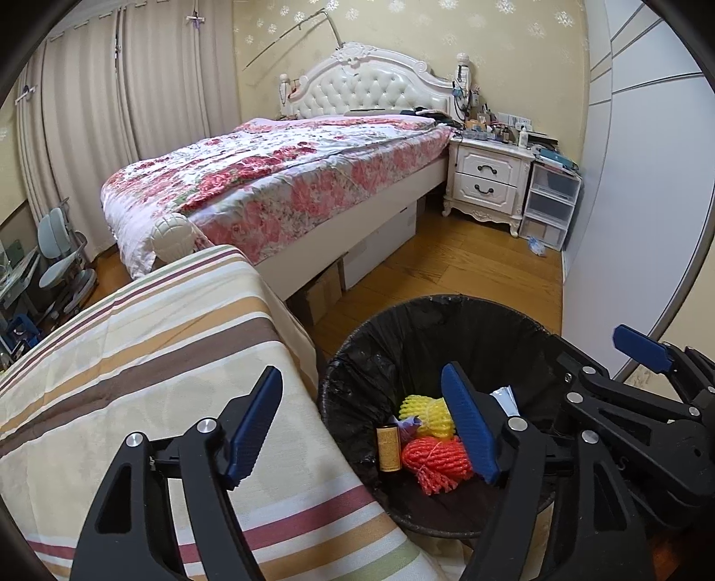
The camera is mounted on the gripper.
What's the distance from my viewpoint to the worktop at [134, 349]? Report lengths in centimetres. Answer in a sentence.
The worktop at [134, 349] lies at roughly 18.6 cm from the camera.

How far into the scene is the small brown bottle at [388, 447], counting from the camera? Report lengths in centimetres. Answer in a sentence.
The range from the camera to the small brown bottle at [388, 447] is 24.7 cm.

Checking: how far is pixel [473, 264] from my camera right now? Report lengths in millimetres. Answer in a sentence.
Seen from the camera, pixel [473, 264] lies at a depth of 1338 mm.

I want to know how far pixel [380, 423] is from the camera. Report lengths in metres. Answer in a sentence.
Pixel [380, 423] lies at roughly 0.265 m from the camera.

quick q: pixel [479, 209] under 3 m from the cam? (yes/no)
Yes

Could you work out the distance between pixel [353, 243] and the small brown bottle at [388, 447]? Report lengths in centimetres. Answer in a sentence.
From pixel [353, 243] to the small brown bottle at [388, 447] it is 86.1 cm.

